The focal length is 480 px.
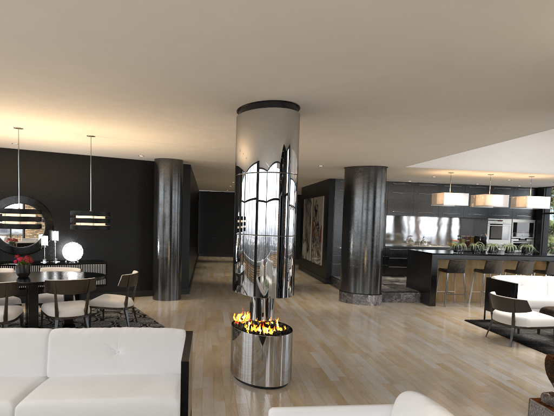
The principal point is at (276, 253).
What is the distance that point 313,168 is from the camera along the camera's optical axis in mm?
10117

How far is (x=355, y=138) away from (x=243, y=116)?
7.16ft

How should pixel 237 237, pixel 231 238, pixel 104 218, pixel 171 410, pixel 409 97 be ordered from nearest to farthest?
pixel 171 410
pixel 409 97
pixel 237 237
pixel 104 218
pixel 231 238

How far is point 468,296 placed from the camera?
406 inches

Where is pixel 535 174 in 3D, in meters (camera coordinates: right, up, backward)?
(5.34, 1.64, -9.85)

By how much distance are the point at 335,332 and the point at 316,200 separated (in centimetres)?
705

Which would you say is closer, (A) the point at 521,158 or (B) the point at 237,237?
(B) the point at 237,237

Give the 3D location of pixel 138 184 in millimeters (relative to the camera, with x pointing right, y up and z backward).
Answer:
(-2755, 1376, -9481)

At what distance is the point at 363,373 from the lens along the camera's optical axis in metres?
5.20

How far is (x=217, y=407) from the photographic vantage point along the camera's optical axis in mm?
4156

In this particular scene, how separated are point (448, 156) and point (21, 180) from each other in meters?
7.99

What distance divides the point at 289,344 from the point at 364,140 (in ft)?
10.4

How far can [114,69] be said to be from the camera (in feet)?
11.8

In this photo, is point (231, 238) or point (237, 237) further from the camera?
point (231, 238)

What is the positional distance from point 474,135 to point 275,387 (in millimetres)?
3857

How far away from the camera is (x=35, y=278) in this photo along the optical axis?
6281 millimetres

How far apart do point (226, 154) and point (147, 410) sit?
6001 millimetres

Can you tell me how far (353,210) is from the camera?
951 cm

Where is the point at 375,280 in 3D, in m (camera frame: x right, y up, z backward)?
(1.95, -0.52, -9.43)

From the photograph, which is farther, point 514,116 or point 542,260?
point 542,260

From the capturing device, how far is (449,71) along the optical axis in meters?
3.42

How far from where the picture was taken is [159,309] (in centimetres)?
845

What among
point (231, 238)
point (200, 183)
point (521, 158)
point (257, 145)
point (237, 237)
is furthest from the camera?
point (231, 238)
